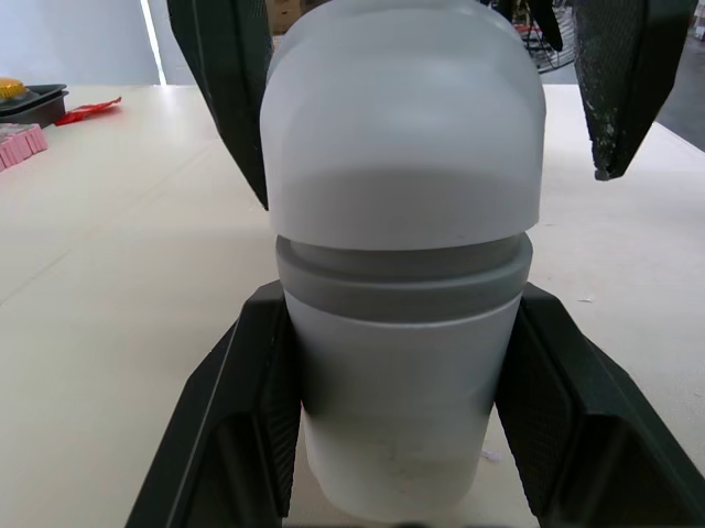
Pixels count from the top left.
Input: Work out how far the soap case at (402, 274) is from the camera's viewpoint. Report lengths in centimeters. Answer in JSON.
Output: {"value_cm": 6.0}
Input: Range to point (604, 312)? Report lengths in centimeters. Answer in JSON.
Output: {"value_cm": 19.4}
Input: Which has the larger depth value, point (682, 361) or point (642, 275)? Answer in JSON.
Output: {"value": "point (642, 275)"}
